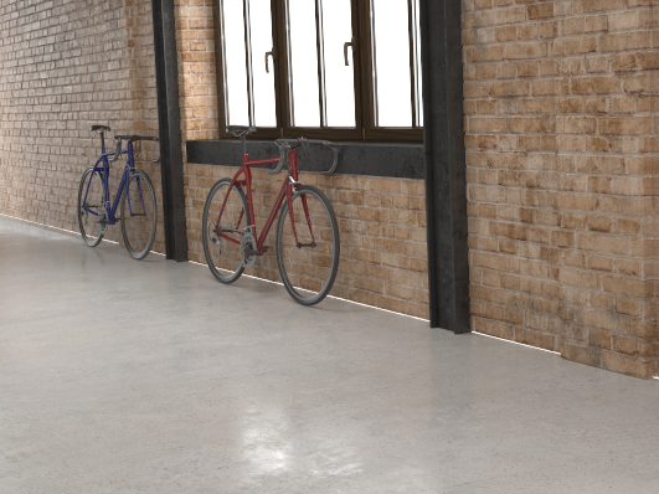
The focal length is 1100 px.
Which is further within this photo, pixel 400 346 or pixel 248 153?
pixel 248 153

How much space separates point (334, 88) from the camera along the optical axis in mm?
6835

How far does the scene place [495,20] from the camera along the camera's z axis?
5061 millimetres

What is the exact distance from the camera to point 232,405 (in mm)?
4365

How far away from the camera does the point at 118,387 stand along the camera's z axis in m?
4.71

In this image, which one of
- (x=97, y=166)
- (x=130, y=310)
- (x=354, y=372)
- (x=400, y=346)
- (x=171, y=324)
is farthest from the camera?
(x=97, y=166)

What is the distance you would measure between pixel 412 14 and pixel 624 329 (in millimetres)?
2367

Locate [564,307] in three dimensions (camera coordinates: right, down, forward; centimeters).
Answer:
(103, 26, 480)

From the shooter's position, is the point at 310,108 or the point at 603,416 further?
the point at 310,108

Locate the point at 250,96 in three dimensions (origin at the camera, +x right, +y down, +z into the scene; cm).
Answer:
(-57, -108, 780)

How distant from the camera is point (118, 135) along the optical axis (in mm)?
8467

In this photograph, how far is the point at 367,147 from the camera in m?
6.07

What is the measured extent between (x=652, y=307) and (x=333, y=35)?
309 centimetres

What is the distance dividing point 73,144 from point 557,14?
262 inches

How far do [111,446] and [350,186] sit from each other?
2743mm

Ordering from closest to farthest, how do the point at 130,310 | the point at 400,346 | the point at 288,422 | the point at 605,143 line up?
1. the point at 288,422
2. the point at 605,143
3. the point at 400,346
4. the point at 130,310

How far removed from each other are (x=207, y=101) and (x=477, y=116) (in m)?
3.39

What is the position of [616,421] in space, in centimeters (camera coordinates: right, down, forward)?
(102, 62, 393)

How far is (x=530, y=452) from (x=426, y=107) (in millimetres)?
2285

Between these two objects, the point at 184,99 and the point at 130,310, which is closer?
the point at 130,310

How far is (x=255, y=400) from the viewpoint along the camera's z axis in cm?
442

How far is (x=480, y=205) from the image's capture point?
5298 millimetres

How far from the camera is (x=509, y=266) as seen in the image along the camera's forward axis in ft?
17.0
